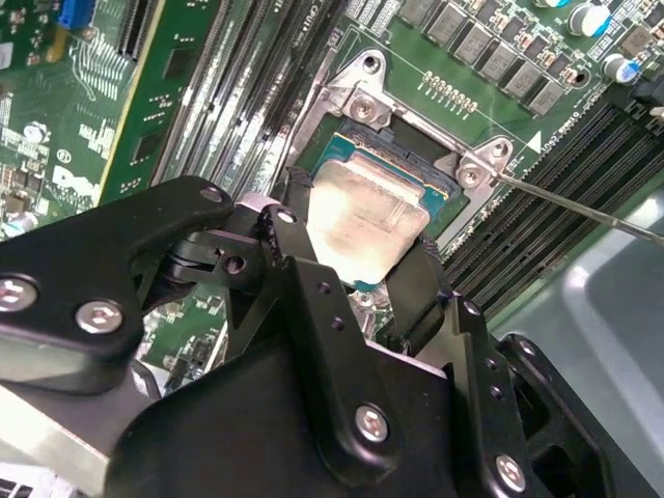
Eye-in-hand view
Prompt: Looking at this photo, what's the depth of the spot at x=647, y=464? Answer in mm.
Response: Roughly 123 mm.

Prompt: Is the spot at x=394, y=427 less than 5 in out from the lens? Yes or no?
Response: Yes.

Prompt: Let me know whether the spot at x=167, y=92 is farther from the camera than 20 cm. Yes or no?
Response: No.

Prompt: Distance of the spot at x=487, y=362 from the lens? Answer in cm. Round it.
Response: Roughly 9 cm.

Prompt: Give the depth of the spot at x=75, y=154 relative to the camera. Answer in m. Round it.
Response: Roughly 0.16 m.

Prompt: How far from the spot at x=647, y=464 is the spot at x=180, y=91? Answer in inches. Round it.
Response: Roughly 7 in.

